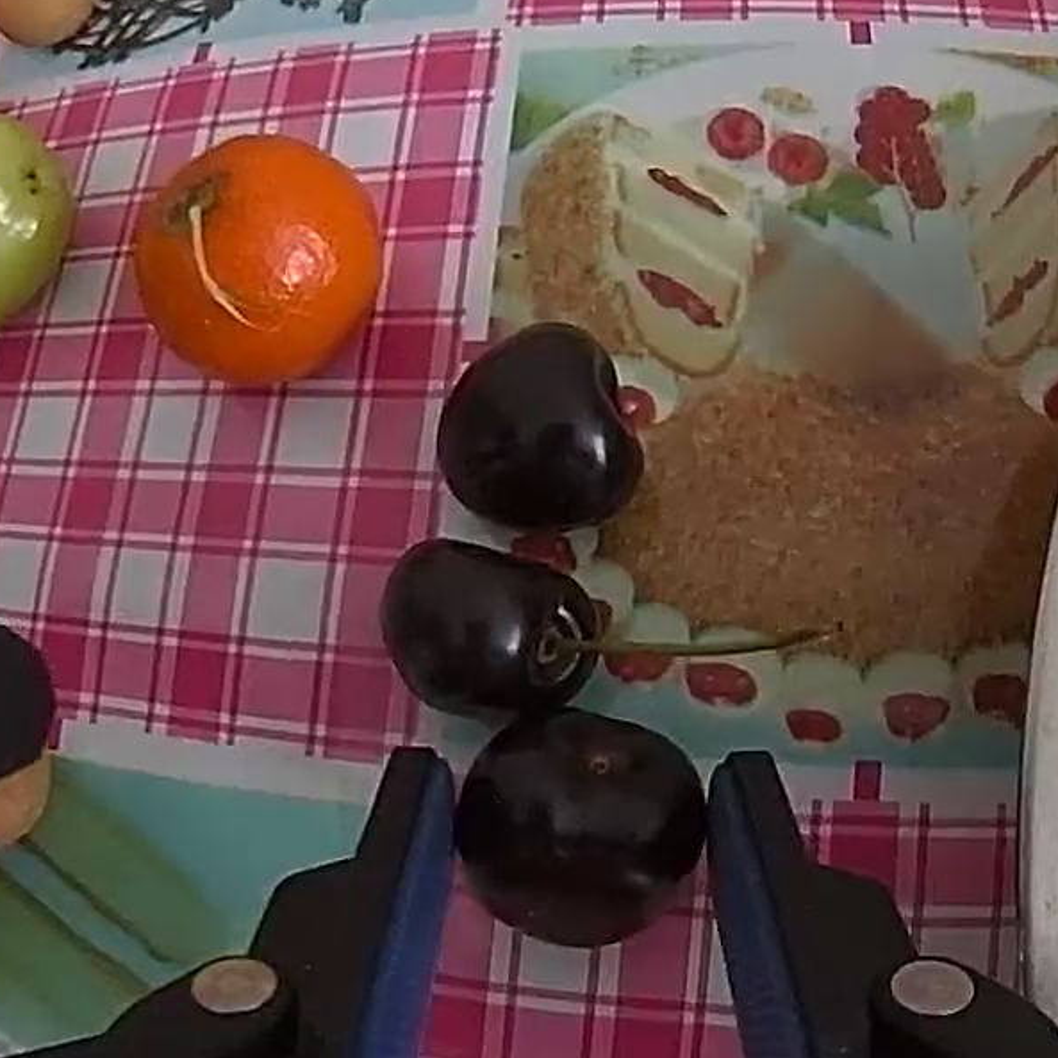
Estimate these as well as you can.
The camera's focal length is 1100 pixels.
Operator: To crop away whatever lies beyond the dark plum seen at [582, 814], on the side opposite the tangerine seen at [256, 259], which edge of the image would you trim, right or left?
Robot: Right.
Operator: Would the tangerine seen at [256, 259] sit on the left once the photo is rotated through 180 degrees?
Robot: No.
